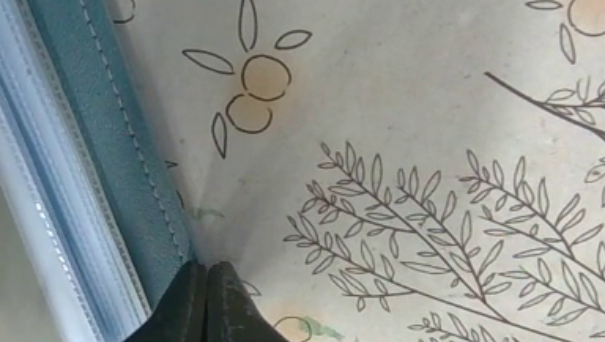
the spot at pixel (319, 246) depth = 14.6 centimetres
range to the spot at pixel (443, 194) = 14.0 centimetres
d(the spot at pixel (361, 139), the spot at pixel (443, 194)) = 2.0 centimetres
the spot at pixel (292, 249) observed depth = 14.7 centimetres
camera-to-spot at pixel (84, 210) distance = 13.3 centimetres
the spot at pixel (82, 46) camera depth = 12.7 centimetres
